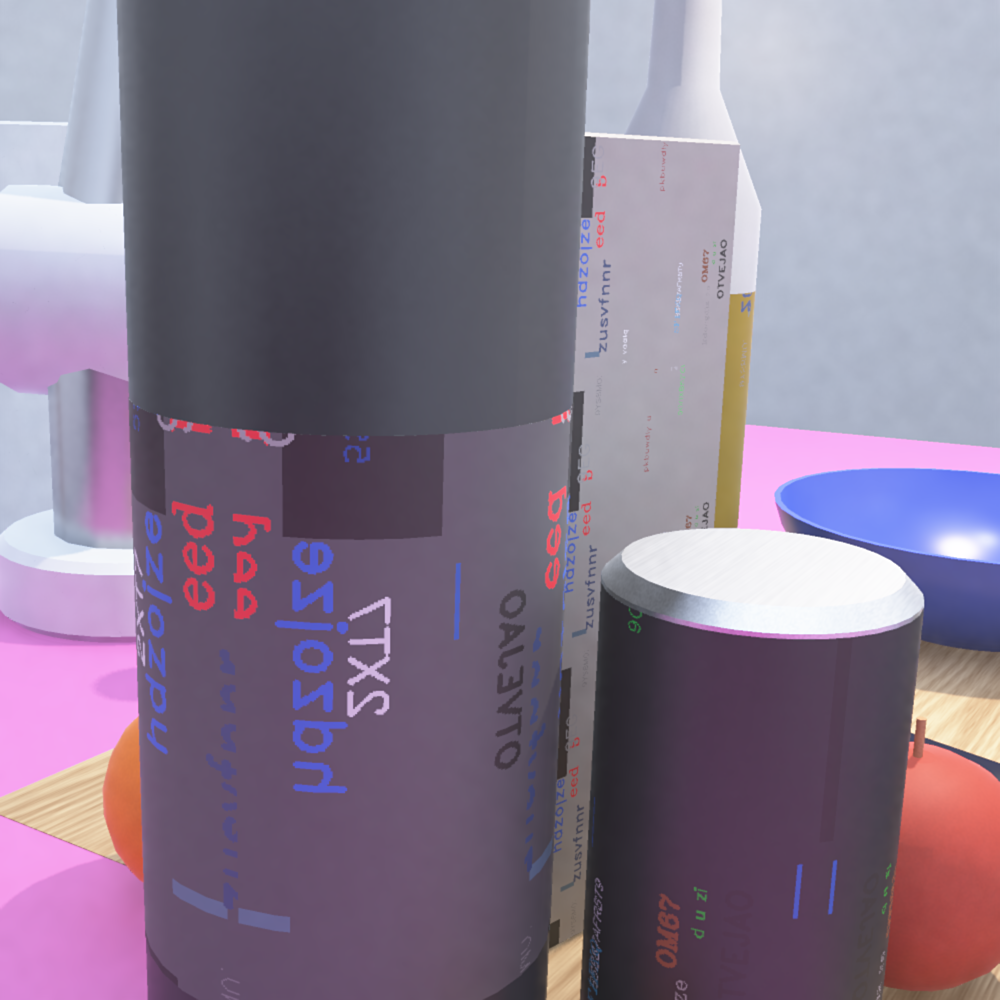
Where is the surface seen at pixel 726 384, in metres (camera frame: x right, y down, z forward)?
(0.100, -0.051, 0.614)

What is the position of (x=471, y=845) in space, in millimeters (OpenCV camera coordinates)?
(-5, 66, 265)

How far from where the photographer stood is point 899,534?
2.349ft

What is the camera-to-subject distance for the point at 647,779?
275mm

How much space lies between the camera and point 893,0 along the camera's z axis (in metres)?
2.76

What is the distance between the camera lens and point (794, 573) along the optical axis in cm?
28.3

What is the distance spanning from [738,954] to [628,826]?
0.03 metres

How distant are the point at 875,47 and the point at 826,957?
2782 millimetres

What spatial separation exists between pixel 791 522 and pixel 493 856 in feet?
1.25

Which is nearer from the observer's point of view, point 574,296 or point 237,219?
point 237,219

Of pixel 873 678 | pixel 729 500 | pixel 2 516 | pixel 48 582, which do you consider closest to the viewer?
pixel 873 678

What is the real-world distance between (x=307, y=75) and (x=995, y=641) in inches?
17.91

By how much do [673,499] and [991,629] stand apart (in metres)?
0.27

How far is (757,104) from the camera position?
2.84 metres

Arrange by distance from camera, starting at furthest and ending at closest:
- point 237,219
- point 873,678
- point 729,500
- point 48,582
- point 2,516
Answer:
point 2,516
point 729,500
point 48,582
point 873,678
point 237,219

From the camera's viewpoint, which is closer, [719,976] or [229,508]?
[229,508]

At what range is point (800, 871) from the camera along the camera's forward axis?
269 mm

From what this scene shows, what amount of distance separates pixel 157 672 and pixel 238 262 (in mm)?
82

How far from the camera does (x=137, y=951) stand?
36.1 centimetres

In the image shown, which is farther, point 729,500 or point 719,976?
point 729,500

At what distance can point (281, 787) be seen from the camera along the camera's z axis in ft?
0.83

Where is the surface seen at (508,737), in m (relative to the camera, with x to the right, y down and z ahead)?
(0.002, 0.045, 0.266)

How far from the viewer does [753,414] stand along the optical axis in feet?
9.78
